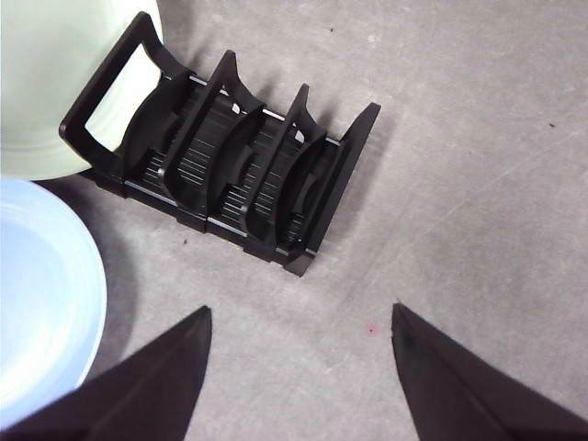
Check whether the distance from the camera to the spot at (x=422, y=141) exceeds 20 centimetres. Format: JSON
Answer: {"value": true}
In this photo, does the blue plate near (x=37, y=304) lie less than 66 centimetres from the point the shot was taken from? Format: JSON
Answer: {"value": true}
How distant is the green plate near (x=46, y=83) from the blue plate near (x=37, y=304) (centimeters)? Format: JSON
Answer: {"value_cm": 16.0}
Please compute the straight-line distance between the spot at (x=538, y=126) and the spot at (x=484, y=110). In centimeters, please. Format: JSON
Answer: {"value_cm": 5.4}
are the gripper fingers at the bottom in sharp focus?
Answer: no, the gripper fingers look blurry.
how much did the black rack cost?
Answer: can't tell from a photo
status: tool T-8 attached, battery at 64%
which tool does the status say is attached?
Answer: the status says tool T-8 is attached.
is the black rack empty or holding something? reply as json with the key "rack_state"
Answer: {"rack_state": "empty"}
